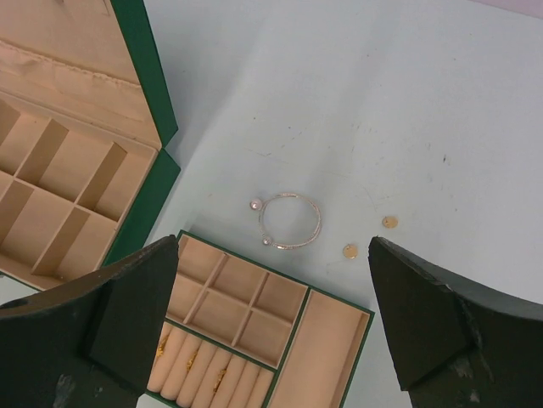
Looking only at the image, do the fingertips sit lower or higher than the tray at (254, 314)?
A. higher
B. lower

A. higher

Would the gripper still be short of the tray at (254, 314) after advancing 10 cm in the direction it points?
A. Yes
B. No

B. No

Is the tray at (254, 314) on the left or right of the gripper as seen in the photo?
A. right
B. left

B. left

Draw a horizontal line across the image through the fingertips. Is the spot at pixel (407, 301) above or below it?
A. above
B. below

B. below

